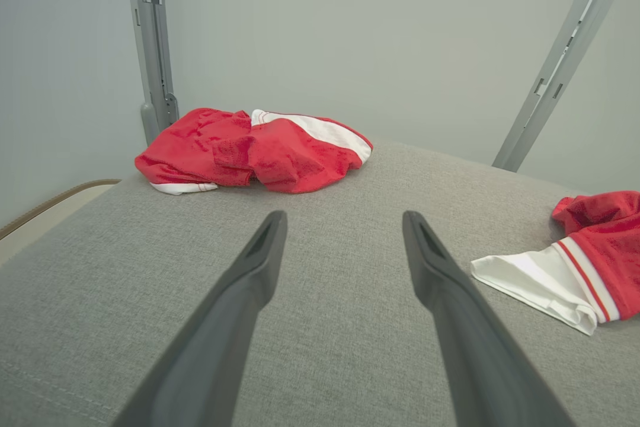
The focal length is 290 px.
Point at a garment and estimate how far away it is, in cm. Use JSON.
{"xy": [220, 149], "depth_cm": 27.9}
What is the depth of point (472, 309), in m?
0.07
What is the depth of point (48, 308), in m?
0.19
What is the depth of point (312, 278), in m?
0.23
